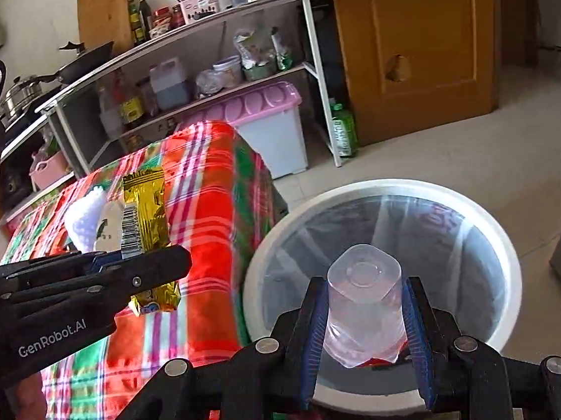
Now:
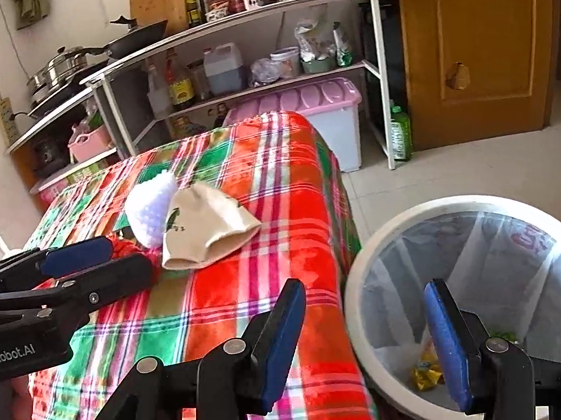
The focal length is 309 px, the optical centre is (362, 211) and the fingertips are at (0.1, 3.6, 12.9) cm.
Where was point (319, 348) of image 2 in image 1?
[203, 328]
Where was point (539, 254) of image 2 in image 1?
[451, 232]
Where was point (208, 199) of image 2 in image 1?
[129, 208]
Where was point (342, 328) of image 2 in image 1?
[230, 312]
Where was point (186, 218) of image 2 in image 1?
[112, 228]
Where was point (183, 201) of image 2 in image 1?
[111, 212]
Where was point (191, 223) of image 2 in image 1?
[116, 231]
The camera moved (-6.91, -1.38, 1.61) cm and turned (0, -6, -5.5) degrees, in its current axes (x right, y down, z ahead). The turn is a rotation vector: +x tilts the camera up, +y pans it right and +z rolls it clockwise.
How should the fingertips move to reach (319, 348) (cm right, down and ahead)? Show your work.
In image 1: (203, 328)
Lens distortion: too large to triangulate
Depth by eye ≈ 17.3 cm
Right of the camera ≈ -2.6 cm
Down from the camera ≈ 8.3 cm
From the fingertips = (right, down, depth) − fingertips = (-2.6, 8.3, 17.3) − (0.1, 3.6, 12.9) = (-2.7, 4.7, 4.4) cm
Between the fingers? no
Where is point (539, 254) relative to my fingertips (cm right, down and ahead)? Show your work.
In image 1: (451, 232)
Lens distortion: too large to triangulate
Depth by eye ≈ 29.9 cm
Right of the camera ≈ 19.7 cm
Down from the camera ≈ 4.8 cm
From the fingertips = (right, down, depth) − fingertips = (19.7, 4.8, 29.9) − (0.1, 3.6, 12.9) = (19.6, 1.2, 17.0) cm
Between the fingers? no
